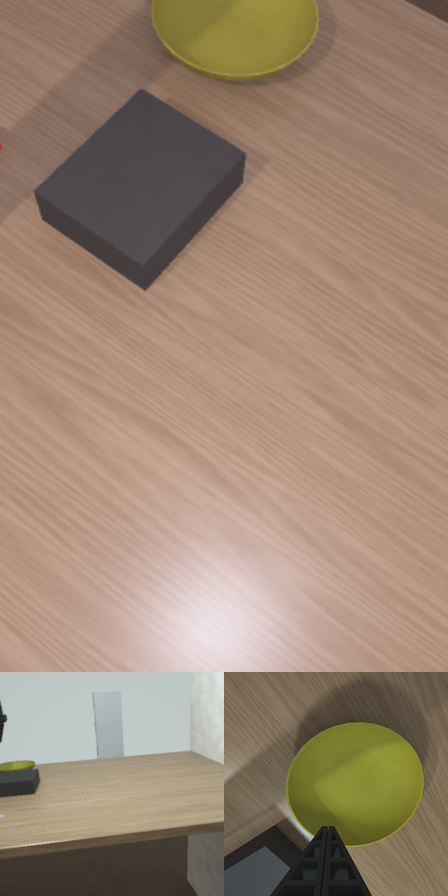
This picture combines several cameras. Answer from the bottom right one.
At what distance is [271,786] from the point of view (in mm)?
290

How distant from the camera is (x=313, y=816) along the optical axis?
28.8 centimetres

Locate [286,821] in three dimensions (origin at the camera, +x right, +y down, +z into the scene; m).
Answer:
(-0.091, 0.069, 0.319)

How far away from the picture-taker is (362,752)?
0.267 meters

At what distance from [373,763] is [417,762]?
0.215ft

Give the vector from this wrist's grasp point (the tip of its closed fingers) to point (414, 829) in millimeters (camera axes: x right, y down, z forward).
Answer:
(159, 52, 200)

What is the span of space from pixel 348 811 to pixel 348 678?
0.672 feet

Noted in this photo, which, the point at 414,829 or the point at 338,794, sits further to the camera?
the point at 414,829

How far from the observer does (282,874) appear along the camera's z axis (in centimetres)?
29.8

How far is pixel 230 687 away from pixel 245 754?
91mm

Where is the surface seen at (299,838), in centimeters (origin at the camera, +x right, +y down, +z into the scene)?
(-7.1, 10.5, 33.6)

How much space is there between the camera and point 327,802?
30.0 centimetres

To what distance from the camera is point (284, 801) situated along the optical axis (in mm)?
303

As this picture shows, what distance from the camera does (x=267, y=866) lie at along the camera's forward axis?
29.0cm

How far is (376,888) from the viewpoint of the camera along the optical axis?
15.86 inches

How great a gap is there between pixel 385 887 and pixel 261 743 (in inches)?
15.84

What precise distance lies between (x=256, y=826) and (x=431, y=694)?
0.356m

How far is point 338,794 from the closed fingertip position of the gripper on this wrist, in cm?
16.1

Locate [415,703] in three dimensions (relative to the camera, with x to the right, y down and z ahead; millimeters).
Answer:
(112, -114, 245)

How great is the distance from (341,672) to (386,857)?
345 mm

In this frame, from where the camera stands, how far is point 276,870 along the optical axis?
294 millimetres
